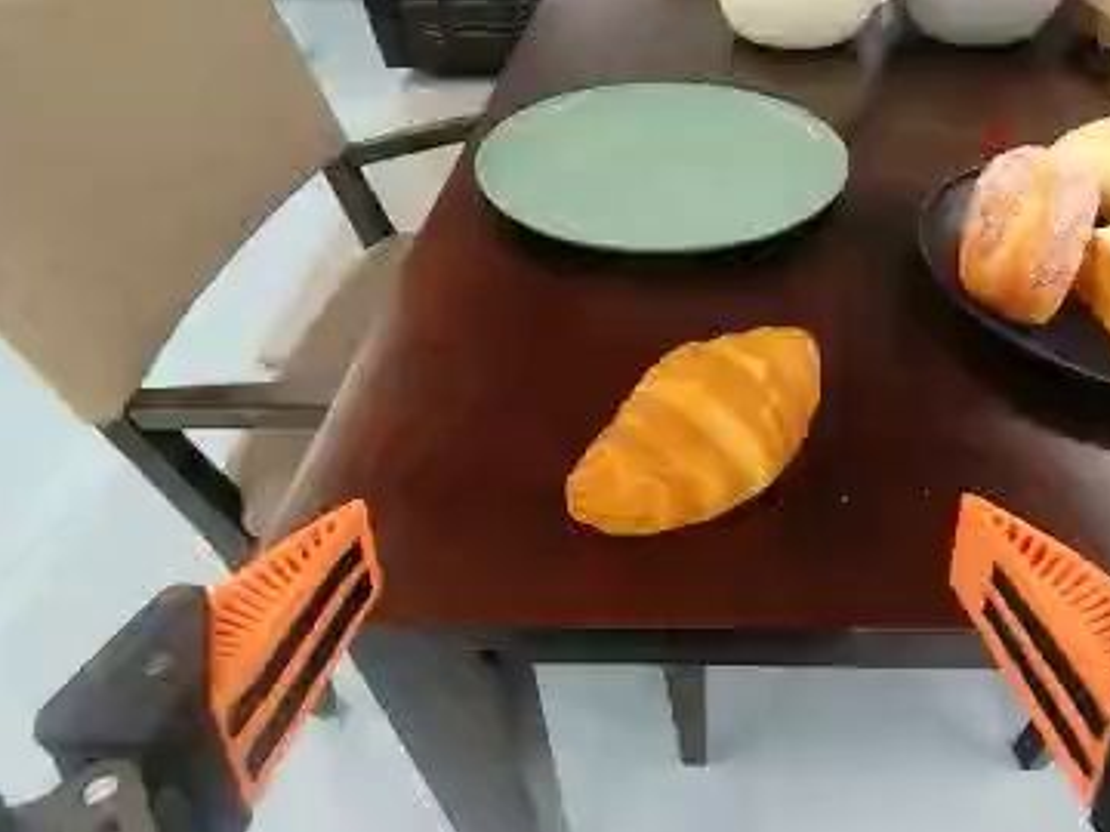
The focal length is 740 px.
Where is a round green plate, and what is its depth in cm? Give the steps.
Pixel: (664, 167)
Edge pixels: (473, 167), (846, 167)
Size in pixels = 846 − 473 = 373 px
Actual size ≈ 25.4 cm
Distance = focal length × actual size / size in pixels = 740 × 25.4 / 373 = 50.4 cm
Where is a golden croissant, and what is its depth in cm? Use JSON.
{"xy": [701, 436], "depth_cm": 28.6}
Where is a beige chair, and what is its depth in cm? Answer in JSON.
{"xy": [109, 124], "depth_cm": 54.5}
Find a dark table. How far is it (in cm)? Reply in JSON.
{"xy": [880, 479], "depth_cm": 31.6}
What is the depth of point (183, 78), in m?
0.617
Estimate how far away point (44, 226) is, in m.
0.496
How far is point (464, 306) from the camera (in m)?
0.409
